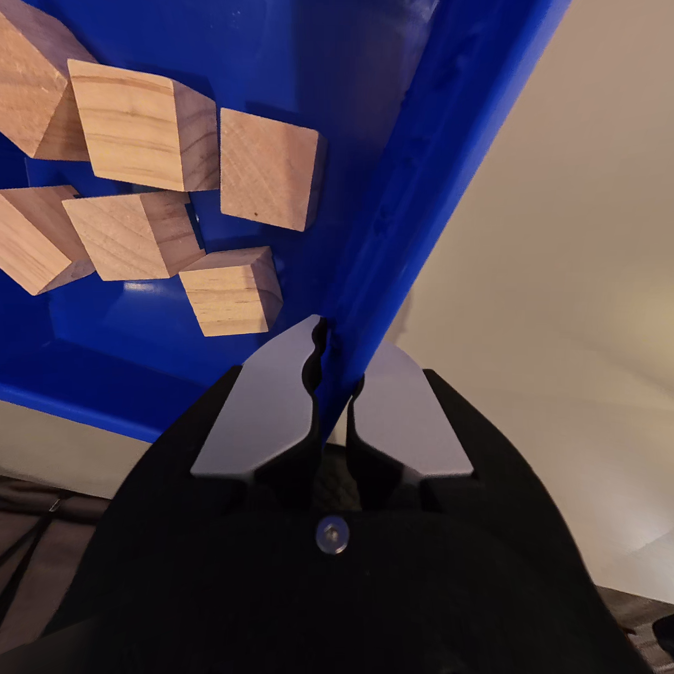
Question: How far does the wooden cubes at x=233, y=288 lie from the point of view of this shot (inches)?
Answer: About 5.8 inches

Question: If you measured from the camera, would the surface at x=256, y=427 or the surface at x=643, y=67 be closer?
Answer: The surface at x=256, y=427

Question: Is the distance from the camera to the surface at x=65, y=16 smaller than the distance from the camera to the surface at x=181, y=385?
Answer: Yes

Question: Give me the depth of the surface at x=484, y=363. In inches, please.
Answer: About 8.2 inches

